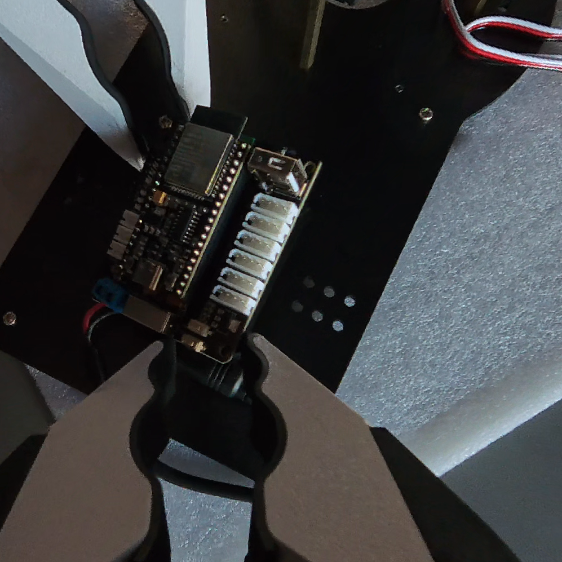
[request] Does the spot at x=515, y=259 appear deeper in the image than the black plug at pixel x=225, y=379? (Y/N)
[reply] Y.
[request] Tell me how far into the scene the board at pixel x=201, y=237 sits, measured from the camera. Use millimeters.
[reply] 142 mm.
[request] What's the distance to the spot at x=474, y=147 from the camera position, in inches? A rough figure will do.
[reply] 8 in.
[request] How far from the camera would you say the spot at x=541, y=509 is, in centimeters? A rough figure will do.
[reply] 16 cm.
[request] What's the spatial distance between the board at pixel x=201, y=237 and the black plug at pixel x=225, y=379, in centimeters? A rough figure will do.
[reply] 5 cm.
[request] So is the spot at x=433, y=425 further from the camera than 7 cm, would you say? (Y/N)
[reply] Y.
